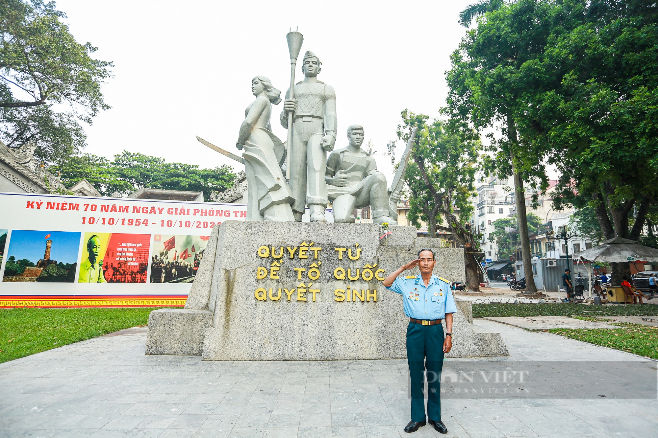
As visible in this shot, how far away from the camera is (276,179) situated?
17.9ft

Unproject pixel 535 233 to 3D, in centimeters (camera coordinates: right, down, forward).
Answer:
(3125, 219, 5459)

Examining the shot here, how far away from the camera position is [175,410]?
3.01m

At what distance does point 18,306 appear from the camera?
12.3 meters

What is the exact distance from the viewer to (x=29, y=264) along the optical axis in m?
12.4

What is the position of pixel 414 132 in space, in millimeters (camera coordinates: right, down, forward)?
(1418, -1448, 6023)

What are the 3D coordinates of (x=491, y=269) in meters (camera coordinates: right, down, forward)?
(18.71, 5.84, 41.62)

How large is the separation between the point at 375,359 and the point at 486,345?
1507 millimetres

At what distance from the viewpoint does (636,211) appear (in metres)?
15.5

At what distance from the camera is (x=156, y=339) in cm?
491

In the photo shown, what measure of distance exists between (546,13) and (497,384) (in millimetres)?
12862

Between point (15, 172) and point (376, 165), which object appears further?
point (15, 172)

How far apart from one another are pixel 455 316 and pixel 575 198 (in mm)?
14524

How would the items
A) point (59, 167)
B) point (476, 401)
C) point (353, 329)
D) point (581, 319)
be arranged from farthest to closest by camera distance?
point (59, 167) → point (581, 319) → point (353, 329) → point (476, 401)

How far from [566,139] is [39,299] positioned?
1746cm

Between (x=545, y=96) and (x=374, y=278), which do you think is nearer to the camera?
(x=374, y=278)

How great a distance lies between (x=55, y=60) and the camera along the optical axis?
15.7 metres

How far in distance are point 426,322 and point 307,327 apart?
2.33 meters

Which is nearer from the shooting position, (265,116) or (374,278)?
(374,278)

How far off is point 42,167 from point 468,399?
74.8 feet

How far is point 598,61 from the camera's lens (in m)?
10.0

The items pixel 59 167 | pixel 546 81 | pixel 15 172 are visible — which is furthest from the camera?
pixel 59 167

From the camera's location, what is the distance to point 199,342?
4.87m
